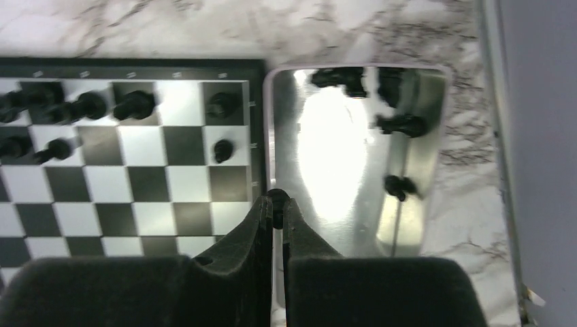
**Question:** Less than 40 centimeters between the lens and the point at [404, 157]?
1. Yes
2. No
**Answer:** 1

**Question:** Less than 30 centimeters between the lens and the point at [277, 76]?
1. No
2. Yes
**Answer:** 2

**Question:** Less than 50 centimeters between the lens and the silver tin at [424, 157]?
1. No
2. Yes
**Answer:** 2

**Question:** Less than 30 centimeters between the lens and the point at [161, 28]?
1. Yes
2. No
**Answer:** 1

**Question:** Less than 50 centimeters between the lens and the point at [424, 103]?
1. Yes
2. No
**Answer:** 1

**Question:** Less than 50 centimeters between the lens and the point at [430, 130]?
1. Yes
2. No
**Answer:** 1

